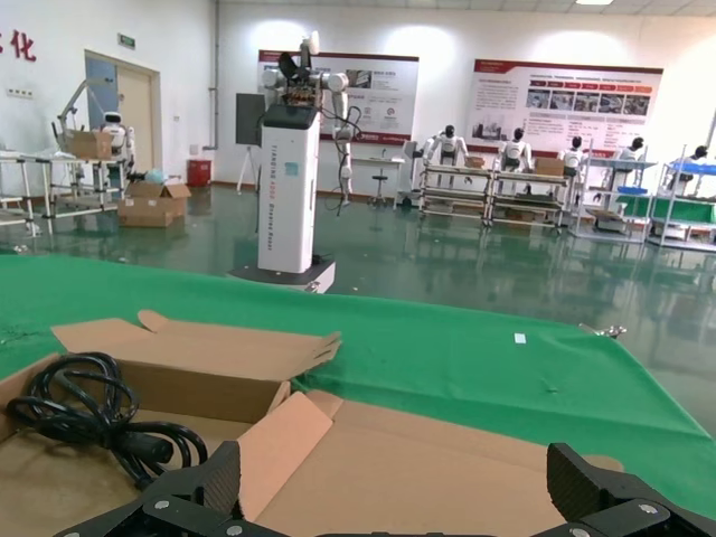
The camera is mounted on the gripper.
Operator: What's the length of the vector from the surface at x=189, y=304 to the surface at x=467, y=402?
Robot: 493 millimetres
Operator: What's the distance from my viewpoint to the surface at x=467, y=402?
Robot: 513 millimetres
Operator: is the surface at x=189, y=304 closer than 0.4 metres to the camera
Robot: nope
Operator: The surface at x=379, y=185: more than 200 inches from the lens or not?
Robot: yep
